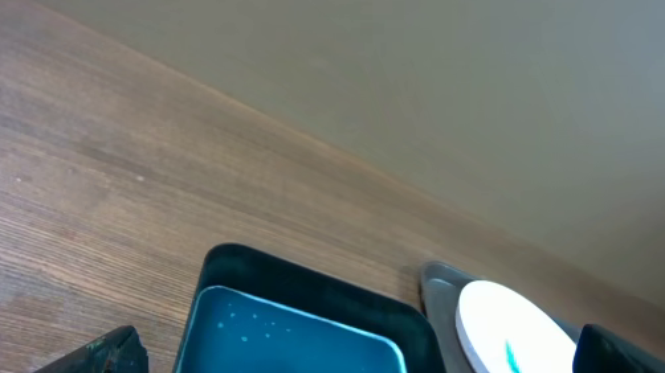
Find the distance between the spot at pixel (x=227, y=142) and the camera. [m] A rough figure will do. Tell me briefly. Somewhere near 0.49 m.
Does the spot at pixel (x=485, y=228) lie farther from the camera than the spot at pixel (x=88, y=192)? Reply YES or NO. YES
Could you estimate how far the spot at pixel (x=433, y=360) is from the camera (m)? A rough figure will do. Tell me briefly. That's 0.32 m.
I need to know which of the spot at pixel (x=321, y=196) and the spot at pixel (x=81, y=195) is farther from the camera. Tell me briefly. My answer is the spot at pixel (x=321, y=196).
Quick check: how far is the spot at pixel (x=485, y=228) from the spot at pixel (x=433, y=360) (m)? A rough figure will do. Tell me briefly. I'd say 0.40 m.
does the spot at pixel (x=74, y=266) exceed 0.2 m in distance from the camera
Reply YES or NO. YES
